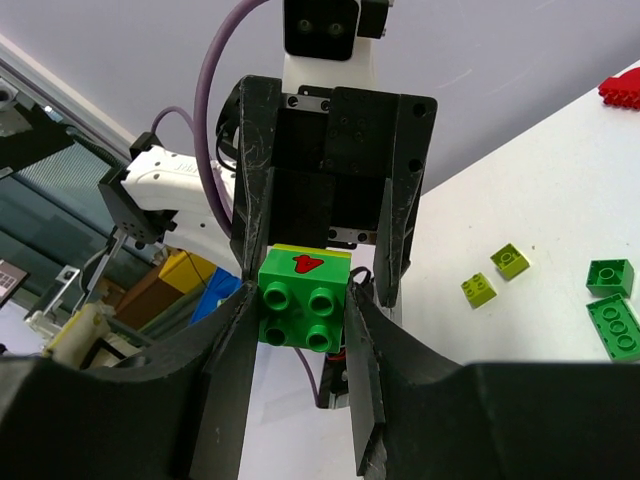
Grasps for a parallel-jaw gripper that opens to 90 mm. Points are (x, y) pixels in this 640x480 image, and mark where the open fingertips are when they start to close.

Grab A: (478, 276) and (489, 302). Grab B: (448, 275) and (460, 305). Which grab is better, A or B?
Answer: A

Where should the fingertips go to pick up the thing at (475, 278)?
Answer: [[462, 303], [497, 280]]

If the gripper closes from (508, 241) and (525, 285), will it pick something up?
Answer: Yes

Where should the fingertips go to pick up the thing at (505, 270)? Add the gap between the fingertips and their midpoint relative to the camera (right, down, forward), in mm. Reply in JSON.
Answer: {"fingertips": [[494, 277], [530, 251]], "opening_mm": 53, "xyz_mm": [245, 24, 498]}

